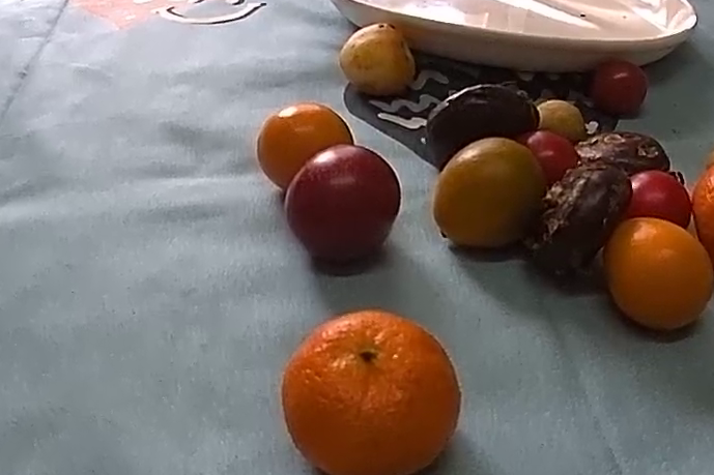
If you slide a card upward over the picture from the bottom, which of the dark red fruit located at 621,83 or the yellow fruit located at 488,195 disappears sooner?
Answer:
the yellow fruit
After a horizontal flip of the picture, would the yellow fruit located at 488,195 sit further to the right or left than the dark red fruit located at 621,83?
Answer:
right
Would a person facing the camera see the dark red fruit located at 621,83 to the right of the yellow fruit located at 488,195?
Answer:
no
